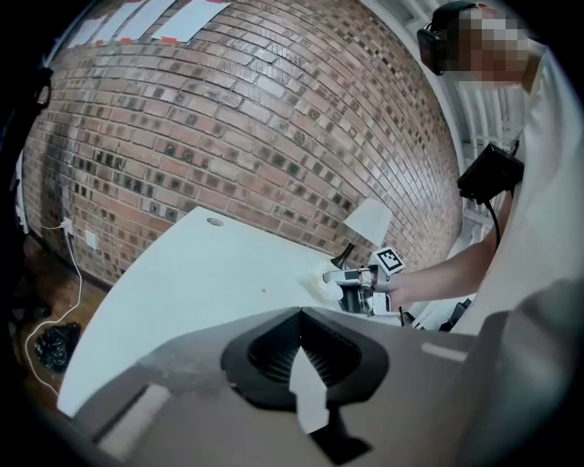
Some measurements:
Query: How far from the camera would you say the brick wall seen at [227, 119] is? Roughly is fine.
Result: 38 centimetres, roughly.
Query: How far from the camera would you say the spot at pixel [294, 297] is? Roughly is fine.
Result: 31 centimetres, roughly.
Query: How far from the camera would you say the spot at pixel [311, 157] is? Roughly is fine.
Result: 53 centimetres, roughly.
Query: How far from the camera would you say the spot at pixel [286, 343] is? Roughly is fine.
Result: 8 centimetres, roughly.
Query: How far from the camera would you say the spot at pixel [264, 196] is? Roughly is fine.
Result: 55 centimetres, roughly.
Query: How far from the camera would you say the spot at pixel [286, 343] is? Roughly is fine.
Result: 8 centimetres, roughly.
